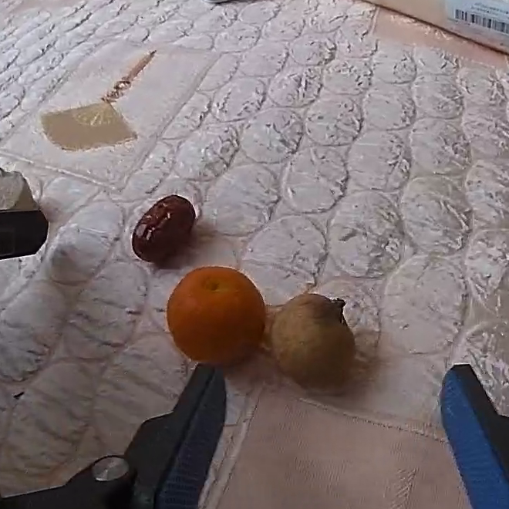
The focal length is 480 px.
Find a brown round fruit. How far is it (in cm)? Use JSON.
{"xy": [165, 227], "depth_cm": 17.4}
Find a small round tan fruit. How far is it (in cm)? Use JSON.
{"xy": [311, 335], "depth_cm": 13.8}
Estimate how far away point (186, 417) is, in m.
0.089
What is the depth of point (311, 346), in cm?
13.8
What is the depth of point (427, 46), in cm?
29.6
